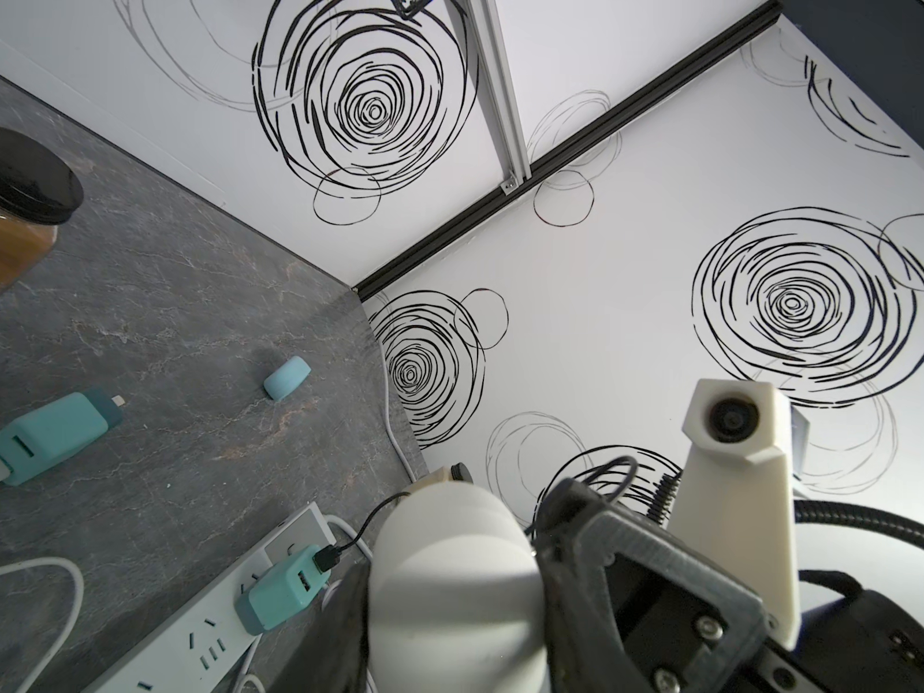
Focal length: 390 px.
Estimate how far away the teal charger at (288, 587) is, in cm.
24.3
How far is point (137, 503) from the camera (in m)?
0.26
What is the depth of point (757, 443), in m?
0.18
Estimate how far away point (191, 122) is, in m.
0.46
